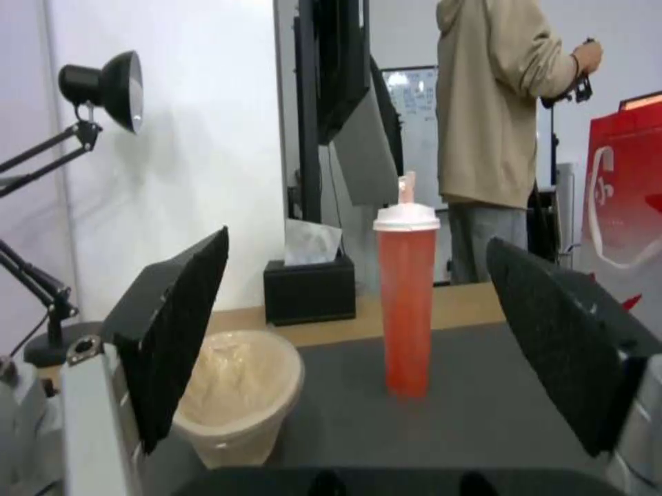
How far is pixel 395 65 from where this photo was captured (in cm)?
282.5

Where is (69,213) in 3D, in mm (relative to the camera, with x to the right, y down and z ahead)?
(-632, -68, 812)

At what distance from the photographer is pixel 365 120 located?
1794 millimetres

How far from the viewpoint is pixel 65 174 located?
800 mm

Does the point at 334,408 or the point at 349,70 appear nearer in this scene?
the point at 334,408

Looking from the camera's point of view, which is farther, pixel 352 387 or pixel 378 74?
pixel 378 74

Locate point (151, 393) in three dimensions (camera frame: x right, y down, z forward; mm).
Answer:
(-43, 26, 80)

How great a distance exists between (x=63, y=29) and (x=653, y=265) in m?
1.188

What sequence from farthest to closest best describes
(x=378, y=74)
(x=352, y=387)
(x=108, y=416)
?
(x=378, y=74)
(x=352, y=387)
(x=108, y=416)

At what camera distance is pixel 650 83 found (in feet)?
9.921

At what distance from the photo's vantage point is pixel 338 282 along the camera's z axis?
734mm

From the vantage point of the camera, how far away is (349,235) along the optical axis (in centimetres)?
304.3

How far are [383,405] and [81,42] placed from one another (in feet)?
2.988

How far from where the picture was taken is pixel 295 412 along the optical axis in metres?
0.438

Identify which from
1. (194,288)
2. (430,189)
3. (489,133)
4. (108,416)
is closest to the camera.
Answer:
(108,416)

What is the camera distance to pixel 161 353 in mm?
84

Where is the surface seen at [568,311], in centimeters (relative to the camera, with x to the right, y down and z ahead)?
(6.3, 1.2, 8.6)

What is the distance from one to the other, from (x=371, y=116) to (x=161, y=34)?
114.2 centimetres

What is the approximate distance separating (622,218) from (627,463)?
548 mm

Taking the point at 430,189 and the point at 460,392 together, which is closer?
the point at 460,392

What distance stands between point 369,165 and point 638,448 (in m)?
1.894

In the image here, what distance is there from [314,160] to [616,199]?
0.707 m

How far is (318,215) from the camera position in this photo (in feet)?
3.335
